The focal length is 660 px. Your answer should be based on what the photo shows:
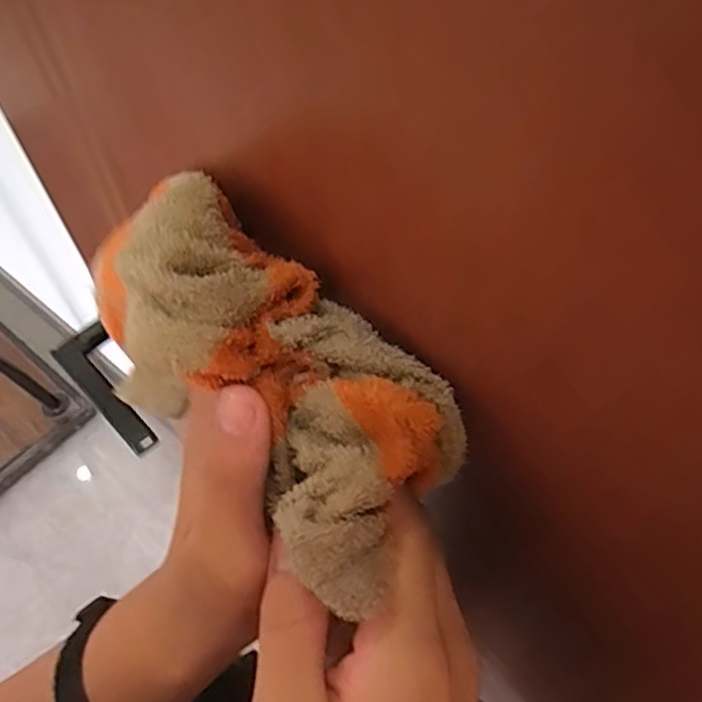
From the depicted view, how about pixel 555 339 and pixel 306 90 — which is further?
pixel 555 339

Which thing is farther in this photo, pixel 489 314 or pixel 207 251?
pixel 489 314

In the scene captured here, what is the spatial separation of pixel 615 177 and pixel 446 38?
0.912ft

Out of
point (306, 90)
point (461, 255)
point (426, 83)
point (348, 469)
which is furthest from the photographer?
point (461, 255)

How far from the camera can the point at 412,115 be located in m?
0.679

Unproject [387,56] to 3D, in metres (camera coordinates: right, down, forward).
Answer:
(0.034, -0.275, 0.617)

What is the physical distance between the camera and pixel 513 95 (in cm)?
70.4

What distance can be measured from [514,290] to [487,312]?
4.3 centimetres

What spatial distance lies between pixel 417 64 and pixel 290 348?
1.688 feet

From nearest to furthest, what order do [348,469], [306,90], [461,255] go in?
[348,469]
[306,90]
[461,255]

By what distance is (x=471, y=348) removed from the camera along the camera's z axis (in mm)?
833

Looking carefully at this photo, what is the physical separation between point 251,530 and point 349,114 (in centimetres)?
52.3

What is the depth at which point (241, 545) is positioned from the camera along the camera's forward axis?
21.9cm

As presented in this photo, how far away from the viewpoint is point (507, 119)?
72.1 centimetres

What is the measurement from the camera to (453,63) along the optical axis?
65.7 cm

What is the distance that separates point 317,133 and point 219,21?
177 mm

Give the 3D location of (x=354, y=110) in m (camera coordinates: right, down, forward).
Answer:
(0.004, -0.237, 0.650)

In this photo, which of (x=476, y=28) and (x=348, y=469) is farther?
(x=476, y=28)

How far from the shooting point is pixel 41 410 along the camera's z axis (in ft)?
5.421

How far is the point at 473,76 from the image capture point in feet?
2.218

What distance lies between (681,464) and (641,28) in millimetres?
492

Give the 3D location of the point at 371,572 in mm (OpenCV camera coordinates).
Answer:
(6, 64, 190)

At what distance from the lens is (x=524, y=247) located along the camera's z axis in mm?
801
